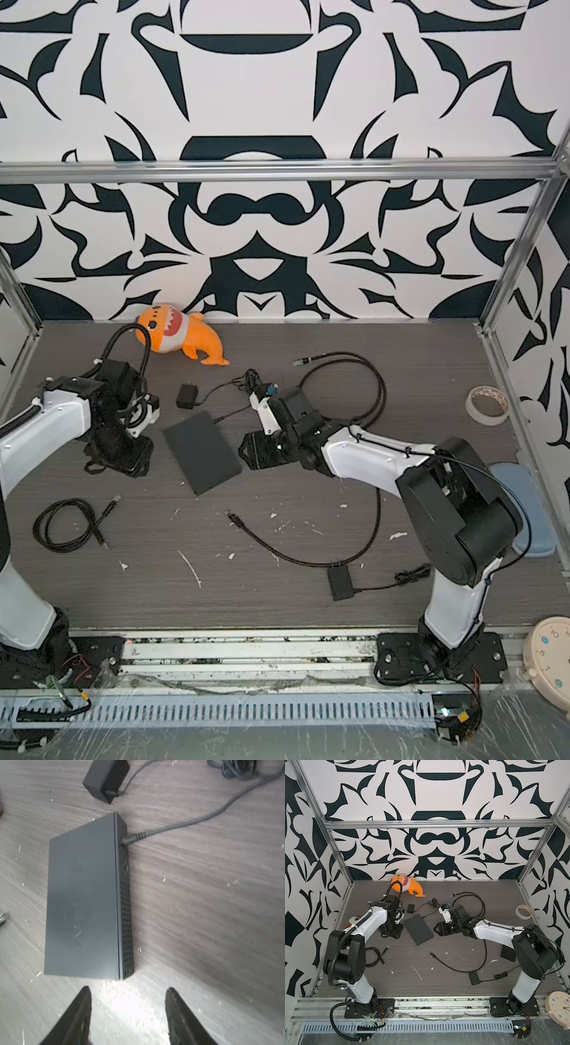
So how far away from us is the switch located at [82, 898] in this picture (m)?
around 0.169 m
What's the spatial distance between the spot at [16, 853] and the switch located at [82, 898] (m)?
around 0.205 m
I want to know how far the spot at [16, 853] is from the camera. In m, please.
around 0.269 m
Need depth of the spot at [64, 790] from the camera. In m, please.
around 0.245 m
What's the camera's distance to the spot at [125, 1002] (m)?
around 0.160 m
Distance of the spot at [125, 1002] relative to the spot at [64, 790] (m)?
around 0.295 m
